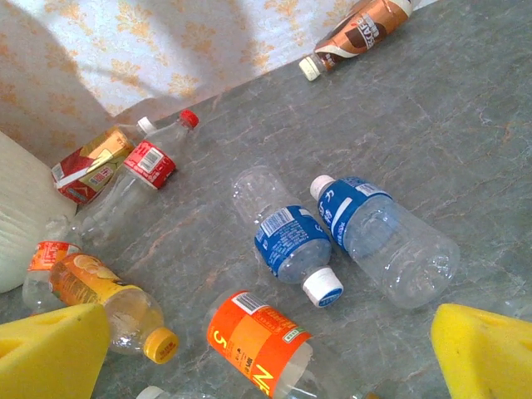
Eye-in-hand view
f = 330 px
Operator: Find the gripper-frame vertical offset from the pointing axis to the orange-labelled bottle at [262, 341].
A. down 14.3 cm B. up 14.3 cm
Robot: A
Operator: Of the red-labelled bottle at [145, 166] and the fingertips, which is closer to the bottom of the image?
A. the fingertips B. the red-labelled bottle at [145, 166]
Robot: A
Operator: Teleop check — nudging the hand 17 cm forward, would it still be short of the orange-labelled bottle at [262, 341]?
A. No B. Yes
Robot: A
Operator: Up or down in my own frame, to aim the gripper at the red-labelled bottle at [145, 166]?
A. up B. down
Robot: B
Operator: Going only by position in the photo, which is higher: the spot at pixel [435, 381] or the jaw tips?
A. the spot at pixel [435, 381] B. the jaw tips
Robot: B
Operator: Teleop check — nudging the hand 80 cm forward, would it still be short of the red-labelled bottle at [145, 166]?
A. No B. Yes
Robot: A
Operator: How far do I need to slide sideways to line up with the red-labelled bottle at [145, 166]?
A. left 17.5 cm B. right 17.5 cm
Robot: A
